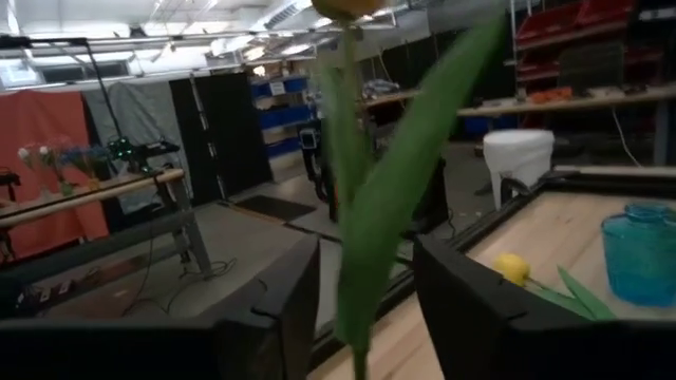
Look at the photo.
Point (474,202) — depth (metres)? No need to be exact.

Depth: 2.93 metres.

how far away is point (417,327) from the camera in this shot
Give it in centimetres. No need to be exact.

I'd estimate 38 centimetres.

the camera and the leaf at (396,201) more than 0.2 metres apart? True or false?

false

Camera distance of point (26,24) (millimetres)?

Point (26,24) sits about 3912 millimetres away.

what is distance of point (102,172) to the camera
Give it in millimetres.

Point (102,172) sits about 2221 millimetres away.

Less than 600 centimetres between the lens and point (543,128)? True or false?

true

